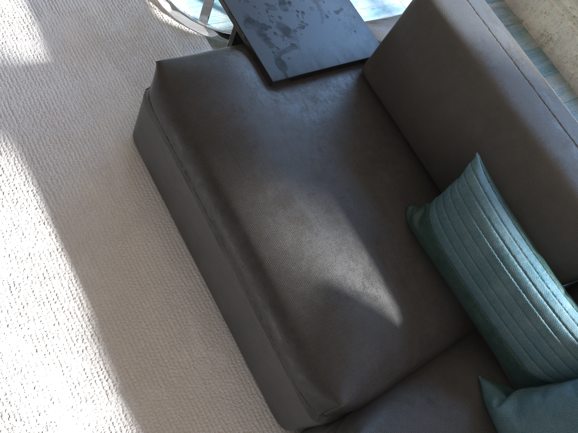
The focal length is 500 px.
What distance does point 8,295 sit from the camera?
4.10 feet

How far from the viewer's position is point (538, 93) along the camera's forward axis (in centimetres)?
119

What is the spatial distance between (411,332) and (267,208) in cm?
44

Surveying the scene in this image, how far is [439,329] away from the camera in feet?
3.99

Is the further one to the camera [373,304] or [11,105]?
[11,105]

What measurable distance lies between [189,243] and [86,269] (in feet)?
0.91

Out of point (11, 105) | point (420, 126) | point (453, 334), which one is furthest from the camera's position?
point (11, 105)

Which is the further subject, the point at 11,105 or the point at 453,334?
the point at 11,105

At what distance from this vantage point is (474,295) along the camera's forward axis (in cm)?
114

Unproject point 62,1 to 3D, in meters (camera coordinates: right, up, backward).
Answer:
(-0.76, 0.72, -1.68)

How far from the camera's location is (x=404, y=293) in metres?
1.19

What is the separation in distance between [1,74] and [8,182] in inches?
14.2

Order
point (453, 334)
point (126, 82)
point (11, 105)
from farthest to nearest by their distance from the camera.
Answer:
point (126, 82), point (11, 105), point (453, 334)

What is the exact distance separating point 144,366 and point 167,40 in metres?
1.11

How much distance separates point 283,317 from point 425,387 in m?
0.36

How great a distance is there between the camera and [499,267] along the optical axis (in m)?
1.10

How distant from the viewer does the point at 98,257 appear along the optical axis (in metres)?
1.36

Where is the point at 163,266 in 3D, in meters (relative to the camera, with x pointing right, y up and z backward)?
(-0.35, -0.14, -1.41)

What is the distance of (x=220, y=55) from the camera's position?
4.35 feet

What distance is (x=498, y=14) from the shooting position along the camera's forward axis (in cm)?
254

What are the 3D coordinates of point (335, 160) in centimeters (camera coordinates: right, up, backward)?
(12, 14, -129)

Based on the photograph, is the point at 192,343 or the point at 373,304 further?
the point at 192,343

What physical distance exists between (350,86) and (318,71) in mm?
111
